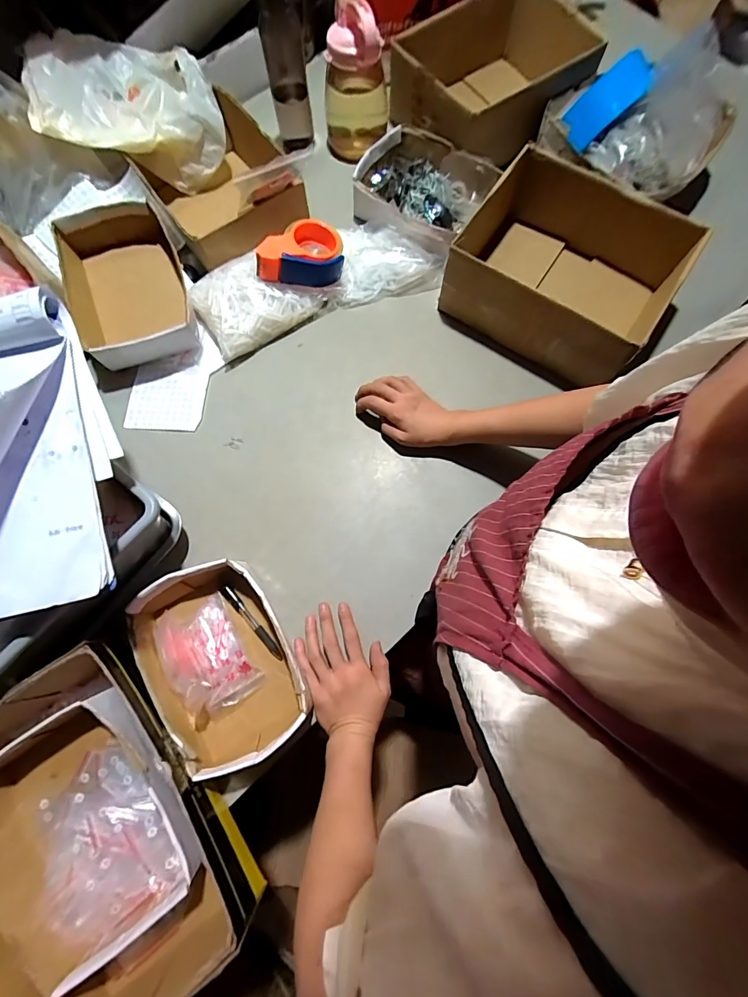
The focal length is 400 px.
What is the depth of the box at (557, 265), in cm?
65.5
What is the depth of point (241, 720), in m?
0.484
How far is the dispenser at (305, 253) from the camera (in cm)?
66.1
